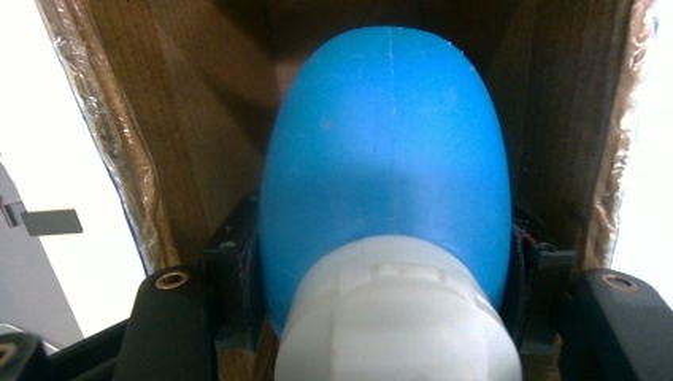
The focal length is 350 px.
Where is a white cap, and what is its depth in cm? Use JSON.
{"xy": [394, 319], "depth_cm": 5.2}
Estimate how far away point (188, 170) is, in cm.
7.5
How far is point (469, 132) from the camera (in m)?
0.071
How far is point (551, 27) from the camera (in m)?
0.079
